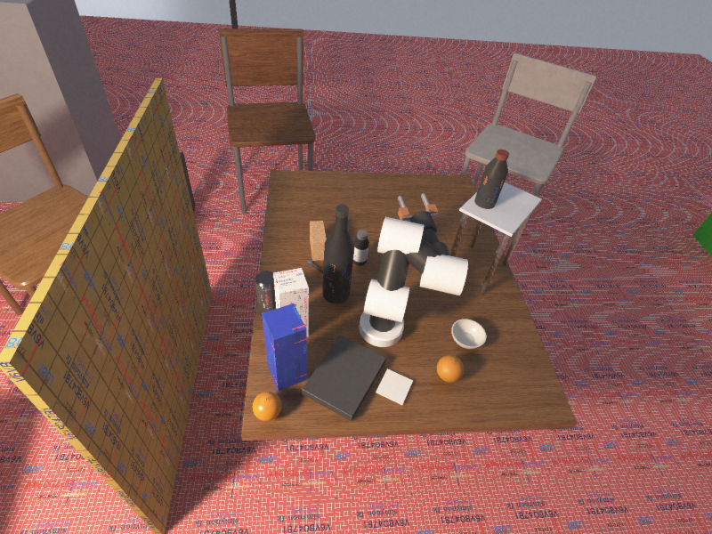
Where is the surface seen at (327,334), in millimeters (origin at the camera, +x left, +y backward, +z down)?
(74, -1137, 173)

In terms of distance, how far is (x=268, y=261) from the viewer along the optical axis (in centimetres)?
130.0

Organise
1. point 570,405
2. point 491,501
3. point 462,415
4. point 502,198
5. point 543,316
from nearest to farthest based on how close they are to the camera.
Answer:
1. point 462,415
2. point 502,198
3. point 491,501
4. point 570,405
5. point 543,316

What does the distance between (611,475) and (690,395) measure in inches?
24.05

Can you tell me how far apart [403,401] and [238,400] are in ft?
3.141

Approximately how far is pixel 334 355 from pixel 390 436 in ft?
2.586

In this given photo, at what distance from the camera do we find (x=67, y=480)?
149.9 centimetres

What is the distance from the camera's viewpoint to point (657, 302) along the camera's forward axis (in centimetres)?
231.3

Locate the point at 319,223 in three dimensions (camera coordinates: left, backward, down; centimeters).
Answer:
(11.0, -132.0, -12.9)

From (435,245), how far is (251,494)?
3.595 ft

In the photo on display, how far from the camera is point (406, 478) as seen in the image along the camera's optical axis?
1.594 m

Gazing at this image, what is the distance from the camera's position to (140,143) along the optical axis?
1.194 m

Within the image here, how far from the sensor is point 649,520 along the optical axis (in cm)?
156.3

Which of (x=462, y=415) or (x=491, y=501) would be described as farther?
(x=491, y=501)

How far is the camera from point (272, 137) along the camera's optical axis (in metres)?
2.261

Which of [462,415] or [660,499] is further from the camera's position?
[660,499]

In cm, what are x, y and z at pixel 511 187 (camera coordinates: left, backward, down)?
(-43.2, -122.9, -22.1)

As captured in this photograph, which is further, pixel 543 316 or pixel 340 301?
pixel 543 316

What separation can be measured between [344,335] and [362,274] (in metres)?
0.223

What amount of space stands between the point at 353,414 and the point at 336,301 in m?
0.330

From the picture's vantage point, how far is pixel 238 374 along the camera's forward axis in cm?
182.7

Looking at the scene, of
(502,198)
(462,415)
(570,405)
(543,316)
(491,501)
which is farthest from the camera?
(543,316)

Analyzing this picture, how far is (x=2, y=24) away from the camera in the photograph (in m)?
1.817
